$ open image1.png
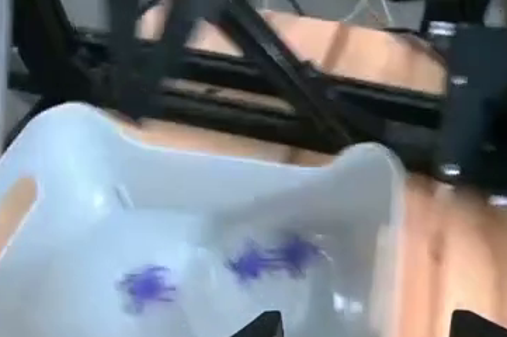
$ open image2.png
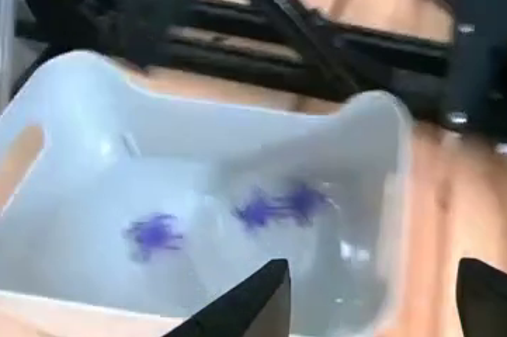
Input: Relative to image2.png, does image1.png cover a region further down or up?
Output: Up
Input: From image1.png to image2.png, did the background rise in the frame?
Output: Yes
